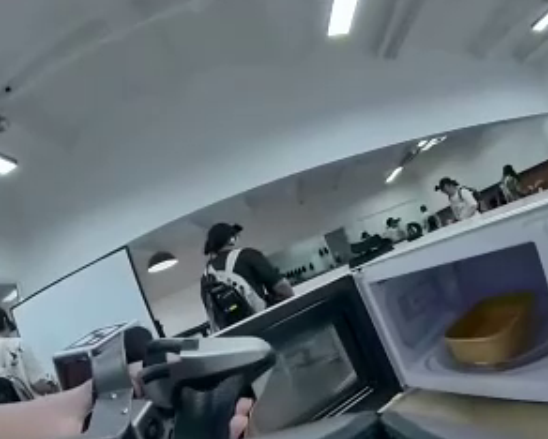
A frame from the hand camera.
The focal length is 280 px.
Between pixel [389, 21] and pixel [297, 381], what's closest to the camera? Pretty sure it's pixel [297, 381].
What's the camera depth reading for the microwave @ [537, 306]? Around 0.29m.
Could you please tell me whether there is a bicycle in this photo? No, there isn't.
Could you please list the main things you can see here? I can see an open microwave, a yellowish-brown container, a gripper, a large pale screen or board, ceiling lights, and several people.
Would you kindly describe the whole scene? This is a tilted, wide-angle view of a large indoor room with pale walls and bright ceiling lights. In the foreground, a microwave stands open with a yellowish-brown container inside, and part of a gripper is visible near the bottom. Several people are in the background, including one wearing a dark cap and a backpack.
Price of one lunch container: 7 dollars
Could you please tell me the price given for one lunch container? 7 dollars
